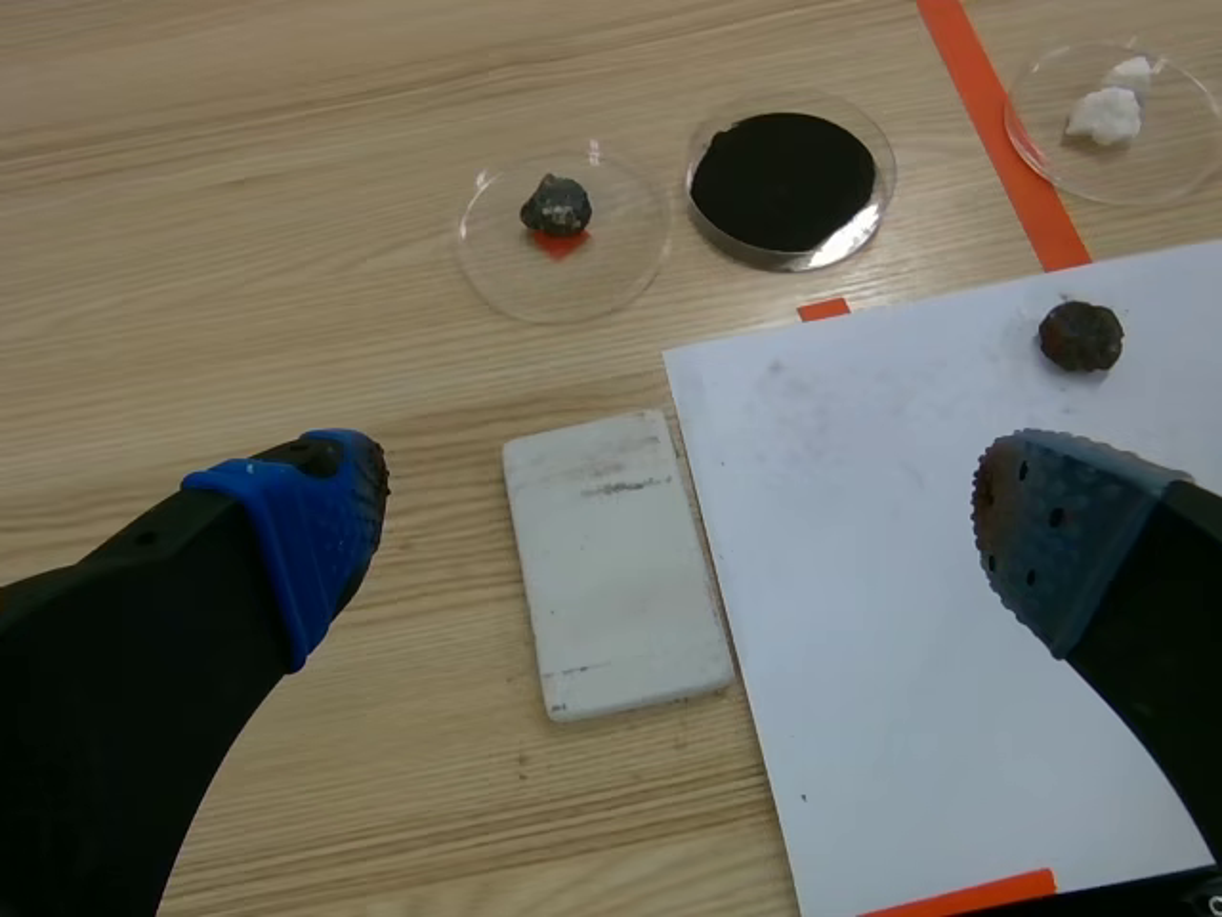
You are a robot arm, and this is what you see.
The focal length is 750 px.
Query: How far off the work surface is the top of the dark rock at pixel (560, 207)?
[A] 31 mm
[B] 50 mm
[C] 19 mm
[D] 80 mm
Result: C
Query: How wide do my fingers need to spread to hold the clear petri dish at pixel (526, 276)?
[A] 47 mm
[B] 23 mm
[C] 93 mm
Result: C
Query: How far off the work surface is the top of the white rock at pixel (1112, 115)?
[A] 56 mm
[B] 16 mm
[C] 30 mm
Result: B
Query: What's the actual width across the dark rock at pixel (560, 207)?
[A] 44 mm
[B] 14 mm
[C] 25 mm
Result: C
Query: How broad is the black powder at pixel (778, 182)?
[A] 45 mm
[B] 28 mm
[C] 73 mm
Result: C
